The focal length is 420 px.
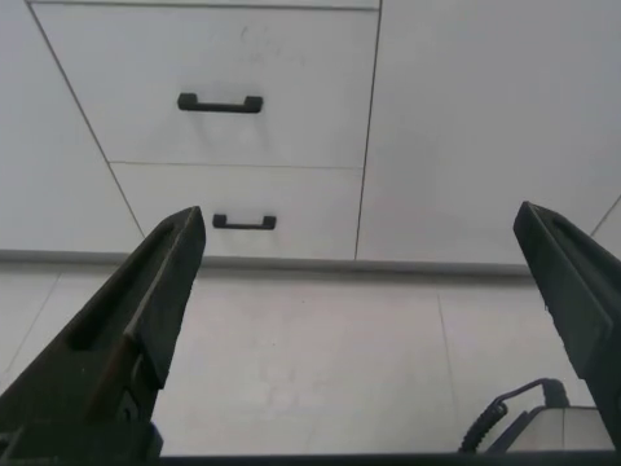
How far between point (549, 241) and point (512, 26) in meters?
0.440

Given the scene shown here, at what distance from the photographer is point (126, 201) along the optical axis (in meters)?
0.684

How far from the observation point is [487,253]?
75.4cm

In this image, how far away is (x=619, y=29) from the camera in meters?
0.440

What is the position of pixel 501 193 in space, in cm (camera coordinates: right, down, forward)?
(29.7, -6.1, 63.7)

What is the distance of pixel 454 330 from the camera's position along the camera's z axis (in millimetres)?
802

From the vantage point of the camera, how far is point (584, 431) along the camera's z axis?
0.440 meters

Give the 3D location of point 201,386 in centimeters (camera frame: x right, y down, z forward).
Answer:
(-19.3, 27.2, 74.7)

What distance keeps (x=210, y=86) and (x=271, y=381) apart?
19.83 inches

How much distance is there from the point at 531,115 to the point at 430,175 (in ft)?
0.505

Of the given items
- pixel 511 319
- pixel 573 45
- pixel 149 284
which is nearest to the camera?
pixel 149 284

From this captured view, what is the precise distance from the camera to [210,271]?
894 mm

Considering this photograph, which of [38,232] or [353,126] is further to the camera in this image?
[38,232]

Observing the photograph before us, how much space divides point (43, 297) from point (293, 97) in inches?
26.73

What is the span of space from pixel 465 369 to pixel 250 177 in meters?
0.516

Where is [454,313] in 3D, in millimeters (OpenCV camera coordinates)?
(289, 162, 823)

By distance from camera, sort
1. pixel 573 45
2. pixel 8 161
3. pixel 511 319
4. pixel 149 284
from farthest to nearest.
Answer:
1. pixel 511 319
2. pixel 8 161
3. pixel 573 45
4. pixel 149 284

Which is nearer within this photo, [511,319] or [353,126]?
[353,126]

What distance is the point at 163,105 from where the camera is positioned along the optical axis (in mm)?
545

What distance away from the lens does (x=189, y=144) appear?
0.589 metres

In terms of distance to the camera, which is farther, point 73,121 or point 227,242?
point 227,242

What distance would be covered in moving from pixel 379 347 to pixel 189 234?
2.367 ft

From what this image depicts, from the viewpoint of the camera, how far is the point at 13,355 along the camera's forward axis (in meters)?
0.783
